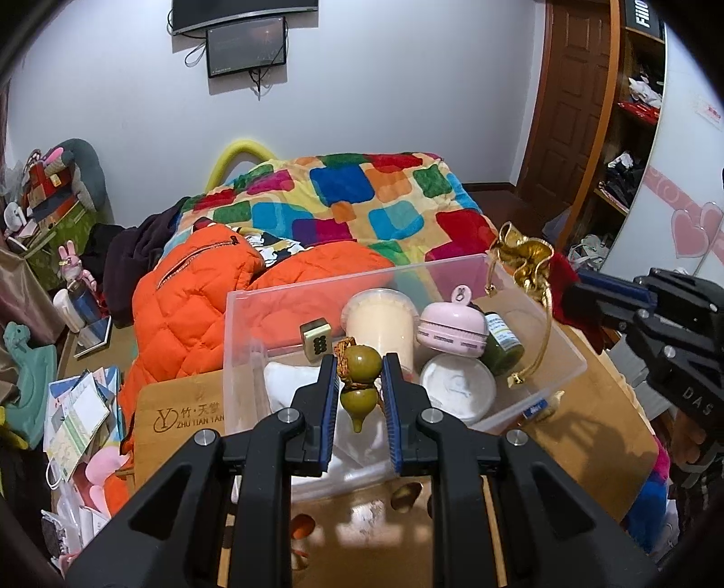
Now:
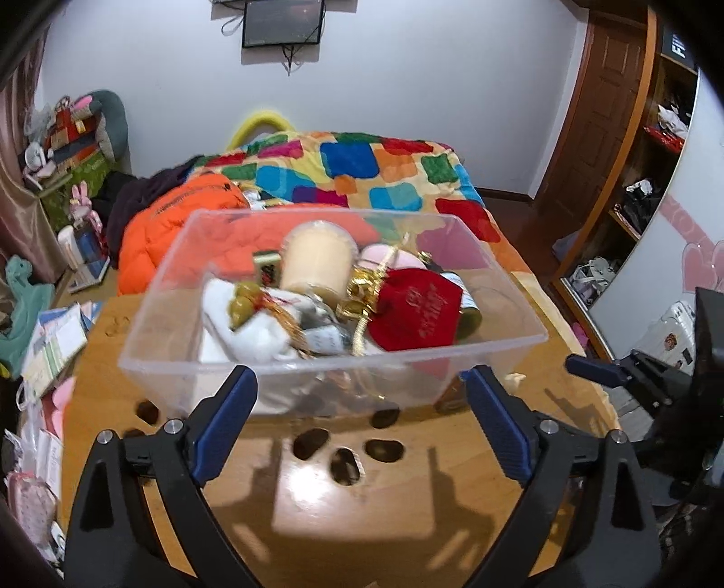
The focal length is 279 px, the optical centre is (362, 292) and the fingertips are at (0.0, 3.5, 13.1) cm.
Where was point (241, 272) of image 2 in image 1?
[284, 344]
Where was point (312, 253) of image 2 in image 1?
[378, 327]
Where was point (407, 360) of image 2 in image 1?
[496, 423]
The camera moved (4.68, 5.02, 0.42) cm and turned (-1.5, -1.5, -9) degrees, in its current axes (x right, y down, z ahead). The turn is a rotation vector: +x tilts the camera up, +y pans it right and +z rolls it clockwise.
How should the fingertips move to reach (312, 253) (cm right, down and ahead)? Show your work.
Same point in image 1: (378, 327)
Lens distortion: small
Without the rotation = (378, 327) rotated by (1.5, 1.5, 9) degrees = (380, 322)
Shift in y = 322 - 253 = 69 px
Pixels from centre = 322 - 292 = 30 px
Depth = (focal length × move down - pixels from centre × move ahead) / shift = (279 × 5.02 - 30 × 0.42) / 69 = (1400.58 - 12.6) / 69 = 1387.98 / 69 = 20.1 cm
Right of the camera = (x - centre x) × depth / focal length = (312 - 362) × 20.1 / 279 = -3.6 cm
Down from the camera = (y - centre y) × depth / focal length = (253 - 292) × 20.1 / 279 = -2.8 cm
From the fingertips = (right, down, depth) - fingertips = (-3.6, -2.8, 20.1) - (0.0, 3.5, 13.1) = (-3.6, -6.3, 7.0) cm
Would the fingertips close on that exact spot? no
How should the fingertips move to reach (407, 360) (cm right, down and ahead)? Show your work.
Same point in image 1: (496, 423)
Lens distortion: too large to triangulate
Depth ≈ 12.9 cm
Right of the camera ≈ 2.1 cm
Down from the camera ≈ 3.3 cm
From the fingertips = (right, down, depth) - fingertips = (2.1, 3.3, 12.9) - (0.0, 3.5, 13.1) = (2.1, -0.2, -0.2) cm
Would the fingertips close on that exact spot? maybe
